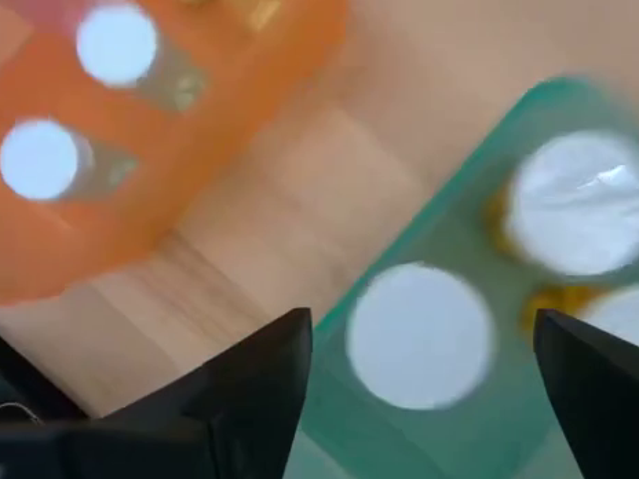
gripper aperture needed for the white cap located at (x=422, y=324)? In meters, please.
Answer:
0.044 meters
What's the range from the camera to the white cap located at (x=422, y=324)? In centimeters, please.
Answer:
13.3 centimeters
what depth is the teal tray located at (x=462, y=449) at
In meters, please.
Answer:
0.204 meters
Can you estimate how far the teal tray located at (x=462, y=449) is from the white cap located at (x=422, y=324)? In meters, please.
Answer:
0.103 meters
